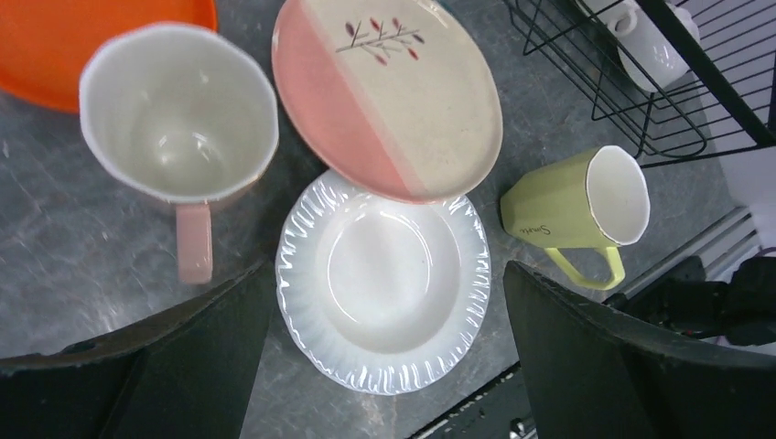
Q: If you covered the right half of this photo with your hand, would most of the white mug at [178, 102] still be visible?
[A] yes
[B] no
A: A
Q: If you push the white mug sideways from its right side, as seen from the camera, does it move away from the gripper or toward the gripper?
[A] toward the gripper
[B] away from the gripper
A: B
